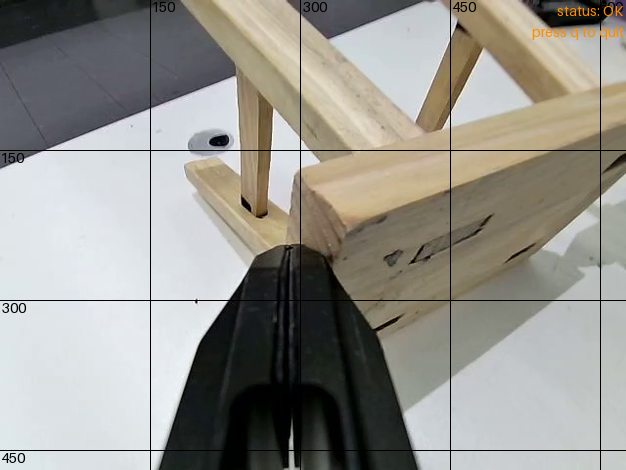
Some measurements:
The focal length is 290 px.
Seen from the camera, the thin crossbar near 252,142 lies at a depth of 18.9 cm.
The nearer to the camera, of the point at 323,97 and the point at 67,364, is the point at 323,97.
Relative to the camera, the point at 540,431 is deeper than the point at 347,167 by 10.1 cm.
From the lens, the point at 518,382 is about 20.2 cm away.
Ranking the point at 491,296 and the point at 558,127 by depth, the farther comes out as the point at 491,296.
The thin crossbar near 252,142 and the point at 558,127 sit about 15.2 cm from each other.
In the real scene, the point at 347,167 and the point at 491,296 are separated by 22.0 cm, point to point.
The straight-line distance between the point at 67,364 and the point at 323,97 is 24.7 cm.
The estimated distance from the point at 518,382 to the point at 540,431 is 2.9 cm.
